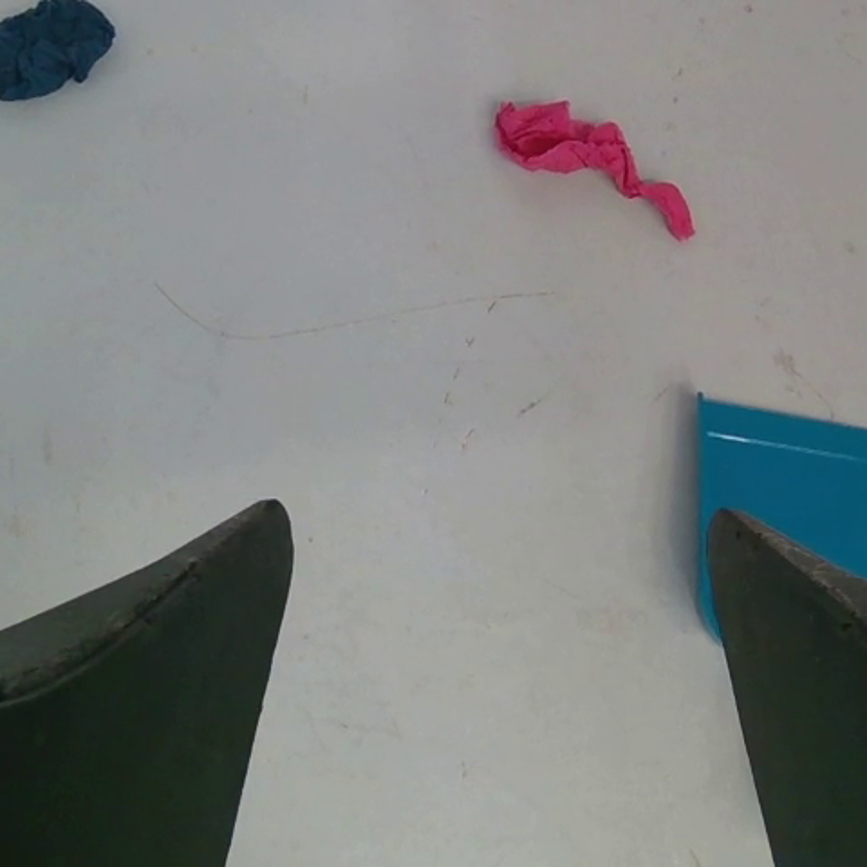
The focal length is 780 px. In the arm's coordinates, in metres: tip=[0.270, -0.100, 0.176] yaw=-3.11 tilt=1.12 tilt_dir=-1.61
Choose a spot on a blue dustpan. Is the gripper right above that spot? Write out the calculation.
Blue dustpan: at (846, 486)
Spot straight below the gripper: (435, 576)
Gap right in the image ≈ 0.183 m
Gap up in the image ≈ 0.040 m
Image right, in the arm's axes = (cos(yaw), sin(yaw)) = (cos(-3.11), sin(-3.11)) = (-1.000, -0.032)
Image up, in the arm's axes = (-sin(yaw), cos(yaw)) = (0.032, -1.000)
Move = gap right * image right + gap up * image up = 0.183 * (-1.000, -0.032) + 0.040 * (0.032, -1.000) = (-0.182, -0.046) m
Target = tip + move = (0.270, -0.100) + (-0.182, -0.046) = (0.088, -0.146) m
Distance to move = sqrt((-0.182)^2 + (-0.046)^2) = 0.188 m
Lined up (within 0.02 m)? 0.188 >= 0.02, so no
